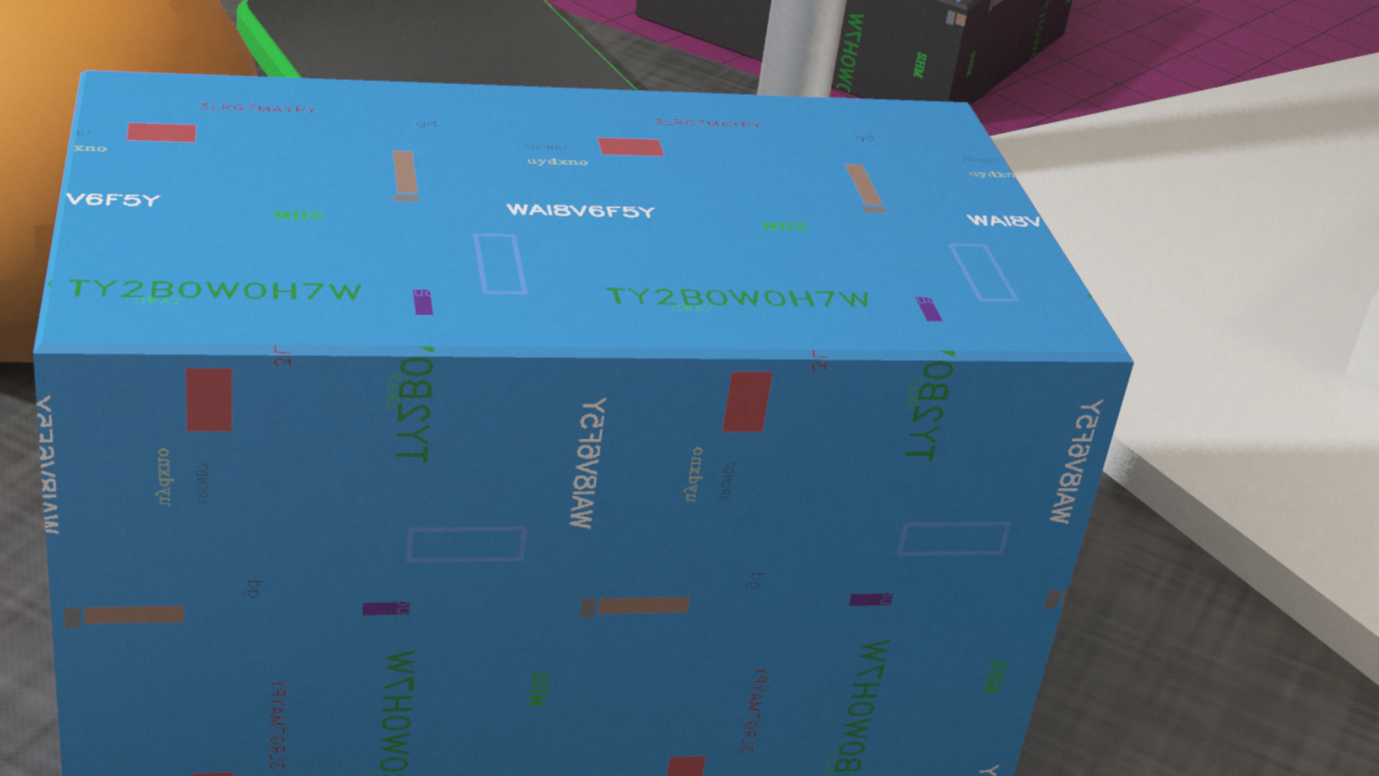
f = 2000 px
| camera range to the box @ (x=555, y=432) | 21.9 cm. |
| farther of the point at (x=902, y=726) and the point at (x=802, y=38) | The point at (x=802, y=38). |
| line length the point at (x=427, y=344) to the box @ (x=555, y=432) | 1.8 cm. |
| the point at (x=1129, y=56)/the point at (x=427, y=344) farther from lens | The point at (x=1129, y=56). |
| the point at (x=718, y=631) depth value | 24.0 cm. |
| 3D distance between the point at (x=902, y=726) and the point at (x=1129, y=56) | 28.2 cm. |
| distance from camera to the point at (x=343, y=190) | 23.6 cm. |
